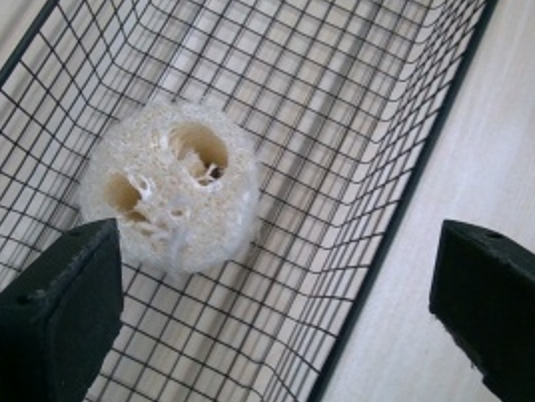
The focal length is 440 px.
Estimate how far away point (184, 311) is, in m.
0.217
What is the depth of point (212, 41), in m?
0.239
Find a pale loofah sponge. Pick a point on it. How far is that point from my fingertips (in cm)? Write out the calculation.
Where the fingertips would meet: at (276, 247), depth ≈ 11.4 cm
Pale loofah sponge: at (170, 177), depth ≈ 14.5 cm
Forward = object depth - fingertip depth = 14.5 - 11.4 = 3.1 cm
Right of the fingertips ≈ -3.3 cm
Down from the fingertips ≈ -2.1 cm
Straight-line distance = √(forward² + right² + down²) = √(3.1² + (-3.3)² + (-2.1)²) = 5.0 cm
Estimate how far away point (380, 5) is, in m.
0.249
